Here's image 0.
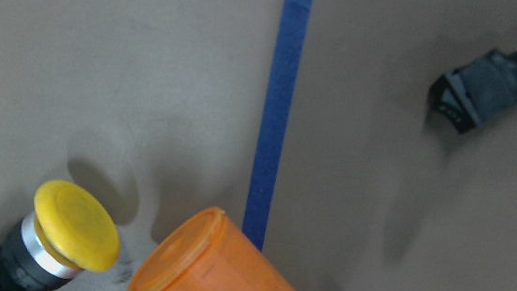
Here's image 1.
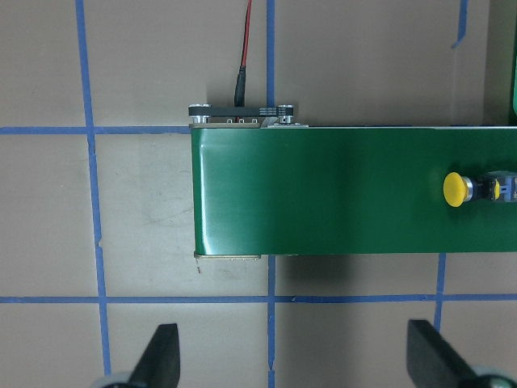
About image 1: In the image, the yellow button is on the right.
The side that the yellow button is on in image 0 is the left.
